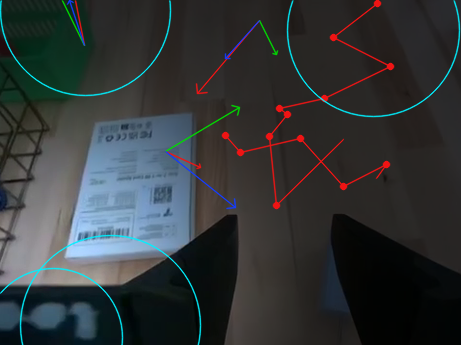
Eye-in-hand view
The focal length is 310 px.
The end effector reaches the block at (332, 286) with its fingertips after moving 33 mm to the right, 71 mm down and 56 mm forward.
